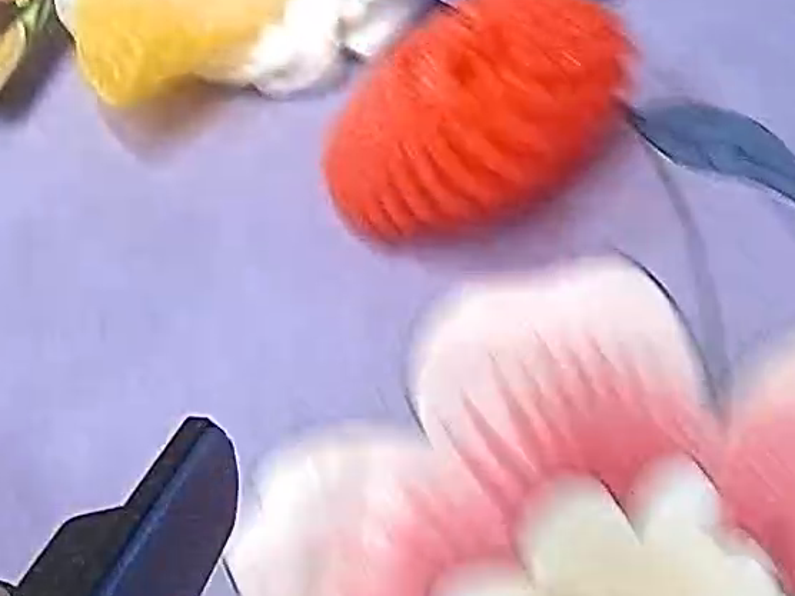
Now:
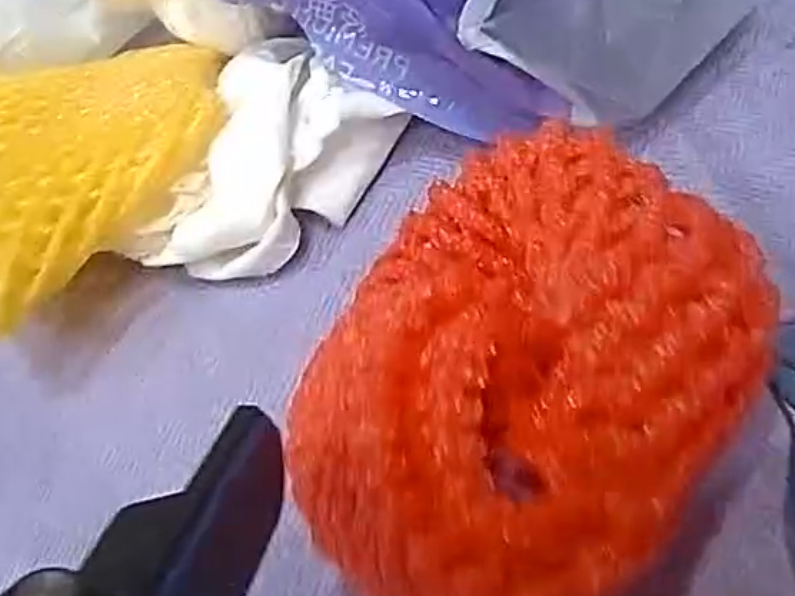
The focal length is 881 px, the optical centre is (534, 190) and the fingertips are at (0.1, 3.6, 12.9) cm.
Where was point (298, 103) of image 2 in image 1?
out of view
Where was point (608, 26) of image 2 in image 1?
out of view
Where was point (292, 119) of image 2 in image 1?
out of view
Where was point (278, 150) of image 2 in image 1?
[335, 6]
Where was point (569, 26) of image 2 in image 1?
out of view
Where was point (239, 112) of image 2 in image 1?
out of view
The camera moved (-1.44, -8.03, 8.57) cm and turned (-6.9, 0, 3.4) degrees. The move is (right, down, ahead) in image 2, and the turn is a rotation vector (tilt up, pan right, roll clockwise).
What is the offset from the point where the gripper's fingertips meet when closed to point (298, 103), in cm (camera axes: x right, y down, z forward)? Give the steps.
Match in image 1: out of view, so can't triangulate
Depth: about 18.9 cm
Right of the camera = (x - centre x) * depth / focal length = (298 - 534) * 18.9 / 881 = -5.1 cm
Down from the camera = (y - centre y) * depth / focal length = (103 - 190) * 18.9 / 881 = -1.9 cm
From the fingertips = (right, down, depth) - fingertips = (-5.1, -1.9, 18.9) - (0.1, 3.6, 12.9) = (-5.2, -5.5, 6.0) cm
Between the fingers? no
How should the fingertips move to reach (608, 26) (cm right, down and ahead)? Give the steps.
Match in image 1: out of view, so can't triangulate
Depth: about 17.2 cm
Right of the camera = (x - centre x) * depth / focal length = (608 - 534) * 17.2 / 881 = 1.4 cm
Down from the camera = (y - centre y) * depth / focal length = (26 - 190) * 17.2 / 881 = -3.2 cm
From the fingertips = (right, down, depth) - fingertips = (1.4, -3.2, 17.2) - (0.1, 3.6, 12.9) = (1.3, -6.8, 4.3) cm
Between the fingers? no
